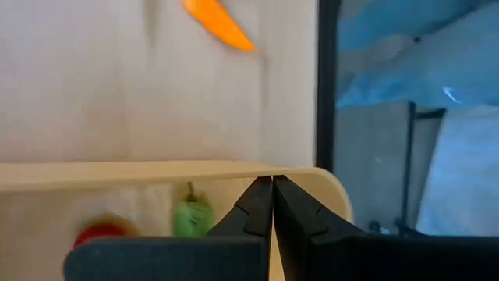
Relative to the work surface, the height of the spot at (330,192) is 7.6 cm.
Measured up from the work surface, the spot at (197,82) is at 0.0 cm.
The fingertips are 7.5 cm off the work surface.
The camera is 16.4 cm above the work surface.
